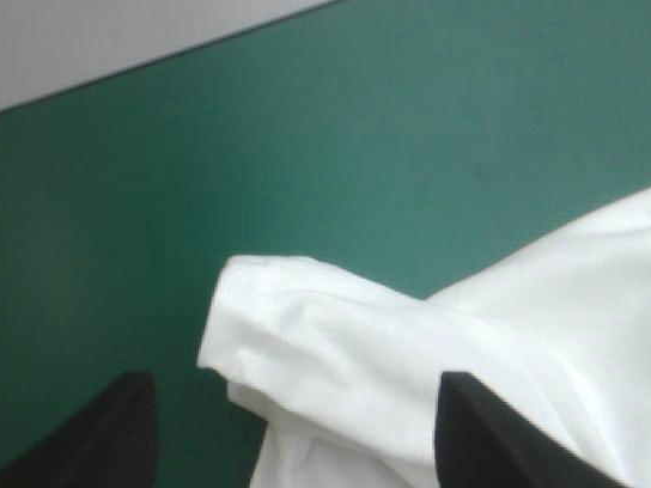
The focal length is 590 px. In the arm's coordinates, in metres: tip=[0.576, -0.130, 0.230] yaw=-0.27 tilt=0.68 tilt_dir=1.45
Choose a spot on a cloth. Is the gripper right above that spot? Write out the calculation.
Cloth: at (566, 328)
Spot straight below the gripper: (338, 426)
Error right in the image ≈ 0.096 m
Error up in the image ≈ 0.038 m
Image right, in the arm's axes = (cos(yaw), sin(yaw)) = (cos(-0.27), sin(-0.27)) = (0.964, -0.267)
Image up, in the arm's axes = (-sin(yaw), cos(yaw)) = (0.267, 0.964)
Move = error right × image right + error up × image up = 0.096 × (0.964, -0.267) + 0.038 × (0.267, 0.964) = (0.103, 0.011) m
Goal = tip + move = (0.576, -0.130) + (0.103, 0.011) = (0.679, -0.119) m
Length of the move = √(0.103² + 0.011²) = 0.104 m
Lined up (within 0.02 m)? 0.104 ≥ 0.02, so no
